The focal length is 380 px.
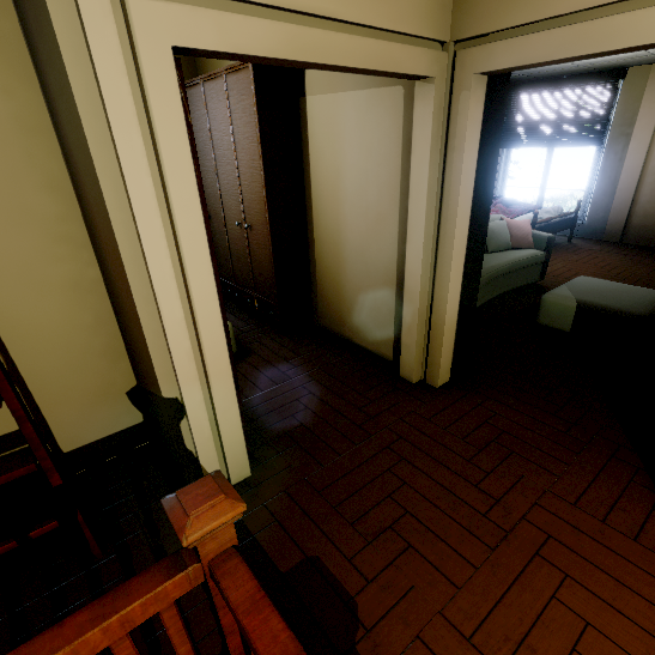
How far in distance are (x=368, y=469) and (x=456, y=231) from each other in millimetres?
1661

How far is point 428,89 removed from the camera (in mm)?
2346

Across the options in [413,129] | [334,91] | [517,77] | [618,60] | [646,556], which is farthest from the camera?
[517,77]

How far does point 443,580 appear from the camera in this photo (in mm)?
1676

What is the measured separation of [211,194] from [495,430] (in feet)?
12.7

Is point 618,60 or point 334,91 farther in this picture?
point 618,60

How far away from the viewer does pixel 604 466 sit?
7.35ft

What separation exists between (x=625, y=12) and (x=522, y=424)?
2.24 meters

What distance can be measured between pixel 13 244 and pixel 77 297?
356mm

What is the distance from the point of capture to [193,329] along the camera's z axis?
1.87 meters

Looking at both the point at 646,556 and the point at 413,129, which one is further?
the point at 413,129

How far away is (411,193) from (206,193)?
2868 millimetres

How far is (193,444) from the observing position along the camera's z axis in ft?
6.73

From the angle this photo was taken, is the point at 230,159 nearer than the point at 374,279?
No

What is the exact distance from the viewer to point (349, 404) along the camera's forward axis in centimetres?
294

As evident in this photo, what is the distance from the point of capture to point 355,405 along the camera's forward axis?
293cm

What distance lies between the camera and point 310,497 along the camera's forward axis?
2145 millimetres

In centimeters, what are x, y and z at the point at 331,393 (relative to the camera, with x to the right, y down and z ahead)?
(3, 55, 309)

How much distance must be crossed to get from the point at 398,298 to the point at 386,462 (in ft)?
4.61

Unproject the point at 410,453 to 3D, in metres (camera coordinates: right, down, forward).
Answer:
(0.54, 0.82, 2.43)

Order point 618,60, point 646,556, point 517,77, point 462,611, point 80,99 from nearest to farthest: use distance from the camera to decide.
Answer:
point 80,99, point 462,611, point 646,556, point 618,60, point 517,77

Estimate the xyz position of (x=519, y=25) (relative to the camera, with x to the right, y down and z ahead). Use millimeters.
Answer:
(966, -1506, 1991)

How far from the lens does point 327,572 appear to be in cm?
174
